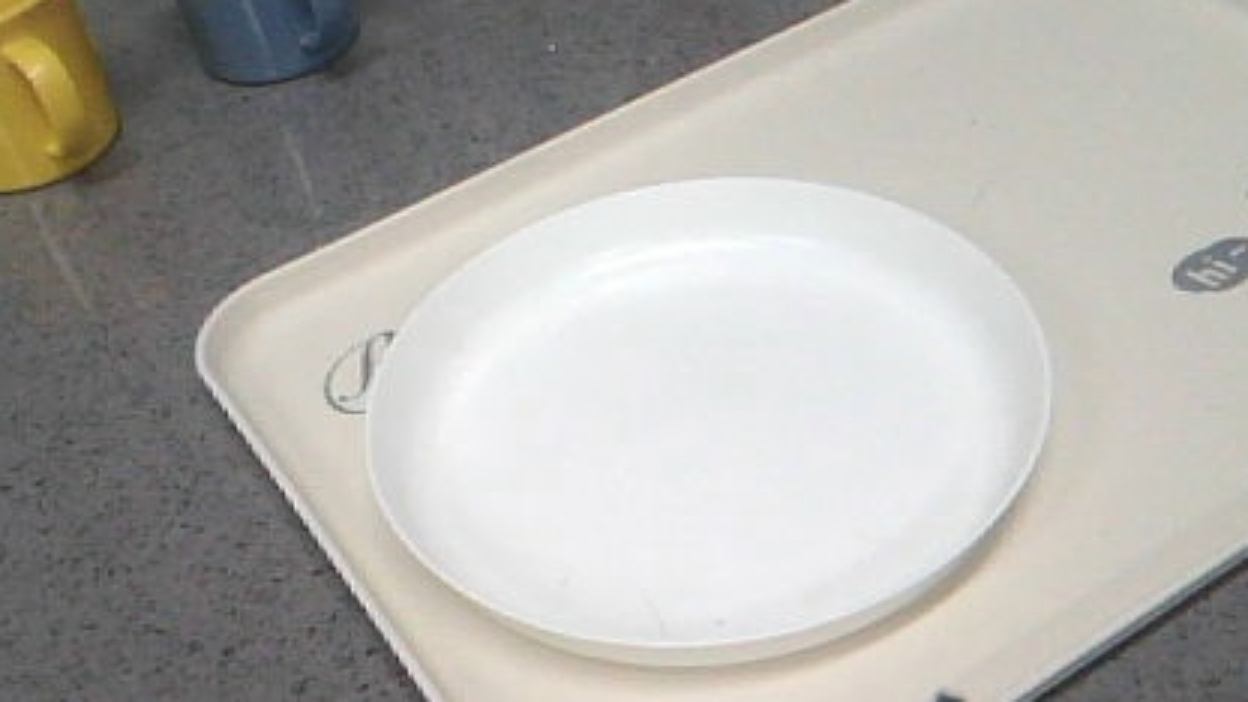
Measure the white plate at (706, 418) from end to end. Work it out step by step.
Physical span: about 17.9 cm
Edges: (367, 453), (1051, 391)
Apparent span = sqrt((1051 - 367)^2 + (453 - 391)^2) = 687 px
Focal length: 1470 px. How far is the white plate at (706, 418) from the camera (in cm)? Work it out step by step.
Depth = focal length * physical span / apparent span = 1470 * 17.9 / 687 = 38.3 cm
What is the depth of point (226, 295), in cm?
48.8
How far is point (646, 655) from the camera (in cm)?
34.7
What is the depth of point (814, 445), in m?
0.40
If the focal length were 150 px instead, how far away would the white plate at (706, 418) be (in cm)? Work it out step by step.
Depth = focal length * physical span / apparent span = 150 * 17.9 / 687 = 3.9 cm
